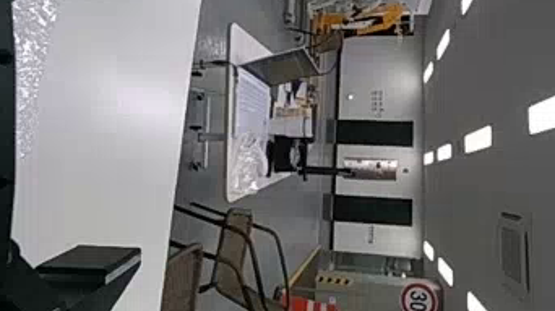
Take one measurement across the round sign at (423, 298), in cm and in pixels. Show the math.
True size ≈ 43.2 cm
Endpoints: (401, 298), (437, 298)
Size in pixels = 437 − 401 = 36 px
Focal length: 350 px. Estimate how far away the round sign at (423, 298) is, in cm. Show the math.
Distance from the camera = focal length × true size ÷ size in pixels = 350 × 43.2 ÷ 36 = 420.0 cm
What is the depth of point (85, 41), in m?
0.434
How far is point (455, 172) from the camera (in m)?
6.506
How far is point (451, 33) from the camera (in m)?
6.977
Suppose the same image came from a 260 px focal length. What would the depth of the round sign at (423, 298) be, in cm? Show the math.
Distance from the camera = focal length × true size ÷ size in pixels = 260 × 43.2 ÷ 36 = 312.0 cm
